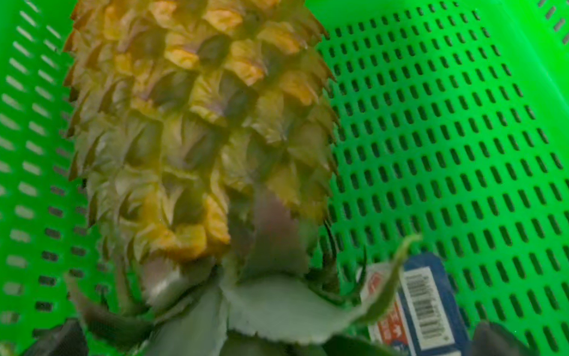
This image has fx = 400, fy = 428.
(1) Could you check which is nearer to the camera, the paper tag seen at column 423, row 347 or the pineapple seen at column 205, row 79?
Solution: The pineapple is the nearer one.
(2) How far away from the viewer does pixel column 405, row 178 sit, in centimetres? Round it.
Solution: Roughly 18 centimetres.
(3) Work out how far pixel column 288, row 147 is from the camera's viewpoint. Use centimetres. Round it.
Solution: Approximately 12 centimetres.
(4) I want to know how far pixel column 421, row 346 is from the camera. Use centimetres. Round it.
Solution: Looks like 16 centimetres.
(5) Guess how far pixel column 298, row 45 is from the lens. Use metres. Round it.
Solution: Somewhere near 0.13 metres.
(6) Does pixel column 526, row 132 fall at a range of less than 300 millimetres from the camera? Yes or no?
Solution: Yes.
